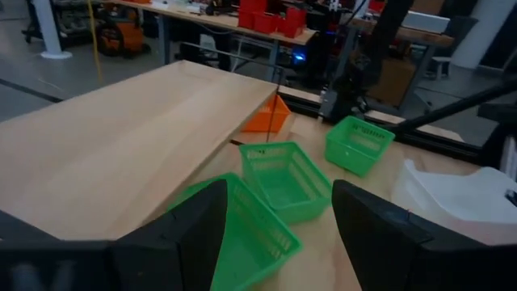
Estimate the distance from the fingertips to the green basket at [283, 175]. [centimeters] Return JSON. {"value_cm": 39.3}
